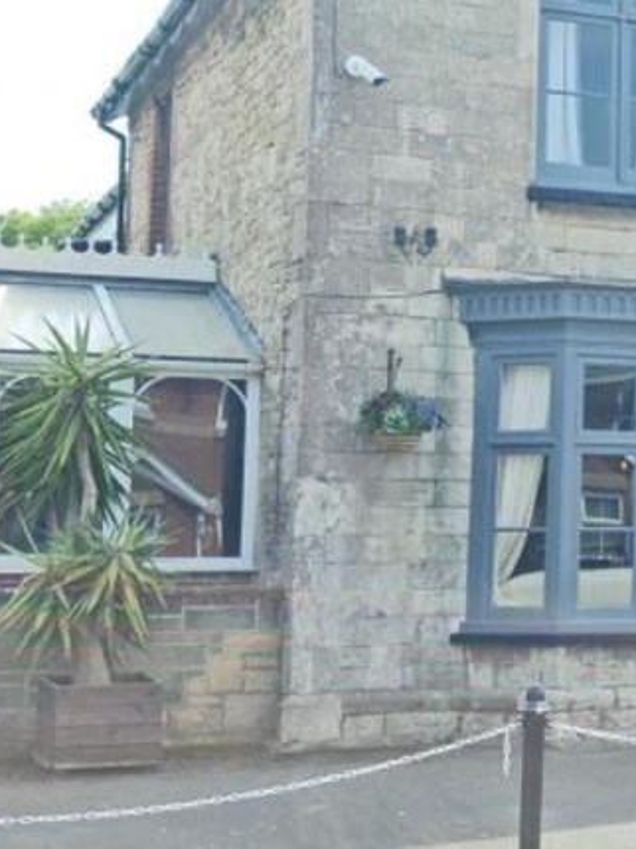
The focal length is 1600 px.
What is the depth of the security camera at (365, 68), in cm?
1156.2
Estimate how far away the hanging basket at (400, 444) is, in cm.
1158.2
